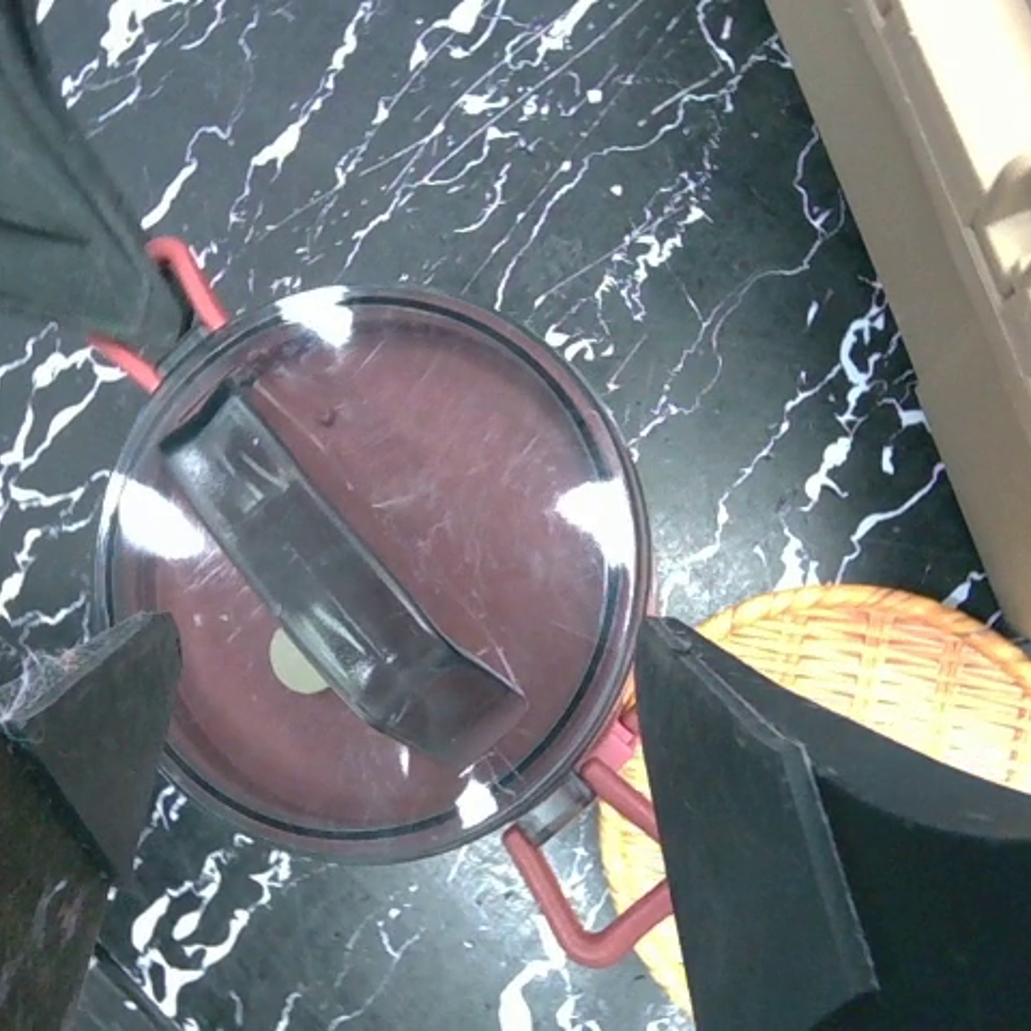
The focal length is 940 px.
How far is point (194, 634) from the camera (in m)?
0.251
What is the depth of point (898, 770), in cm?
8.3
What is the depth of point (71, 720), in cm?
10.6
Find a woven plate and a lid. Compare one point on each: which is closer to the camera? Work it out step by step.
Woven plate: at (879, 654), depth ≈ 35.0 cm
Lid: at (374, 503), depth ≈ 23.7 cm
Compare the depths: 23.7 < 35.0
Closer: lid
